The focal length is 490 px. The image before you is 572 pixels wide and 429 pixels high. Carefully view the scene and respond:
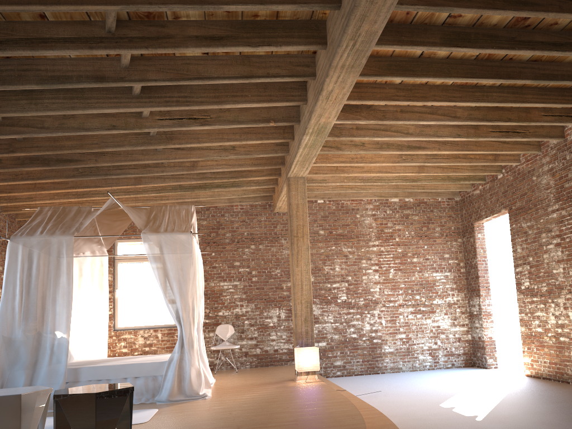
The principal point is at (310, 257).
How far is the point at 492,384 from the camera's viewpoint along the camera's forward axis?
7924 mm

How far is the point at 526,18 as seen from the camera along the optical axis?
466 cm

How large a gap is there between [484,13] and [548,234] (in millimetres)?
4754

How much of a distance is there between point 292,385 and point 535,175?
525 cm

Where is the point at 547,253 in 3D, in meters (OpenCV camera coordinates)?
(3.84, -0.06, 7.97)

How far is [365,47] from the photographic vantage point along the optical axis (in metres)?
4.10

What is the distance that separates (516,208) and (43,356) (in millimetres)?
7734

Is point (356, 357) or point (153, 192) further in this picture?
point (356, 357)

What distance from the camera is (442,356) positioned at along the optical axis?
34.2 ft

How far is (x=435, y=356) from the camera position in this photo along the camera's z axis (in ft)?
34.2

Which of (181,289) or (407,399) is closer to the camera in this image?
(181,289)

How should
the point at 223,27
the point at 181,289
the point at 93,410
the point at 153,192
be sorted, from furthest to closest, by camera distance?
the point at 153,192
the point at 181,289
the point at 223,27
the point at 93,410

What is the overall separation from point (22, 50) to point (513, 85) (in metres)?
5.29

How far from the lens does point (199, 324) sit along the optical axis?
7.76m

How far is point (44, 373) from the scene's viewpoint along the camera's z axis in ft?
19.2

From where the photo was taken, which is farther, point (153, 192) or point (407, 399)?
point (153, 192)

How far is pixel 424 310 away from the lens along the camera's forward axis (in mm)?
10505

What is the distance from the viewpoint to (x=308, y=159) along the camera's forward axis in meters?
6.89

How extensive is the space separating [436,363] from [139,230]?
669 centimetres

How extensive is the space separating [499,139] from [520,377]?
4082 mm

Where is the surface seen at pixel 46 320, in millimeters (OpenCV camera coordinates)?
(-3239, 777, 6054)

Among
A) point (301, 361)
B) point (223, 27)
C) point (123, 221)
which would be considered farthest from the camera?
point (123, 221)

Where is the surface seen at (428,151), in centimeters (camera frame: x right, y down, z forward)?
(184, -166, 772)
